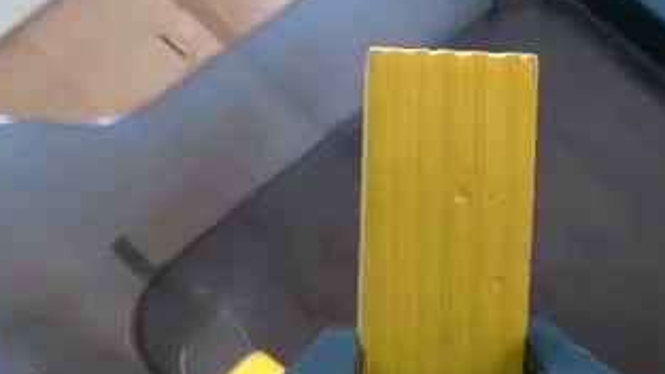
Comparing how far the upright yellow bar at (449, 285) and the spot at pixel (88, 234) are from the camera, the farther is the spot at pixel (88, 234).
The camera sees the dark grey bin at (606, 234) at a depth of 203 mm.
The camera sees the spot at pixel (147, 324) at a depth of 200 mm.
